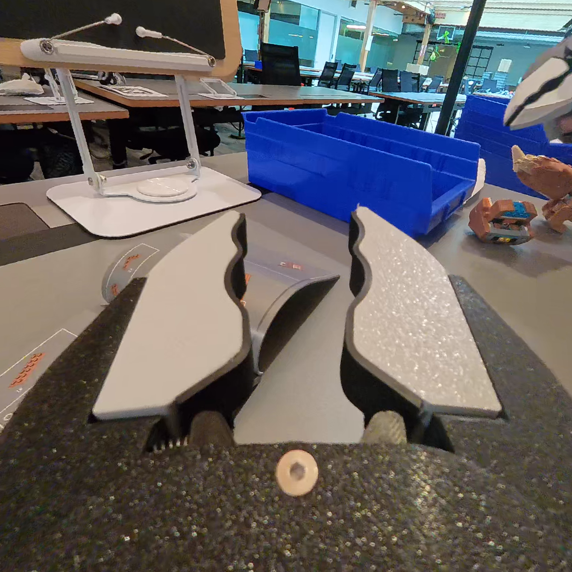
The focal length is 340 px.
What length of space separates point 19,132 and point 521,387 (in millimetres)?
1796

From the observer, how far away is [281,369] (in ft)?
0.773

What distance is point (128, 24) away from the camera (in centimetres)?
35.5

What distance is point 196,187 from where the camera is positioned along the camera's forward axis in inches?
17.97

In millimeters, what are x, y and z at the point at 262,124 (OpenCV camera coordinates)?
(-31, -220, 440)

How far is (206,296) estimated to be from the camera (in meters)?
0.088

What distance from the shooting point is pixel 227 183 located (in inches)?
19.38

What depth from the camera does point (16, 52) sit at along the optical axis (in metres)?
0.302

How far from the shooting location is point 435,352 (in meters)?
0.073

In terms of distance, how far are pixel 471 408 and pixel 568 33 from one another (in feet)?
14.595

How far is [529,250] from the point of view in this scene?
0.421 meters

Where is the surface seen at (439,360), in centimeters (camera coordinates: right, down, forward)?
(3.2, 1.4, 7.2)

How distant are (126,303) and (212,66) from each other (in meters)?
0.457

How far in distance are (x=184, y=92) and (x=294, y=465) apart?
0.516 meters

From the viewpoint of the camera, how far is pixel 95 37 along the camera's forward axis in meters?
0.339

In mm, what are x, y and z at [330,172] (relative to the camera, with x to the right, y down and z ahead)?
(56, -143, 408)
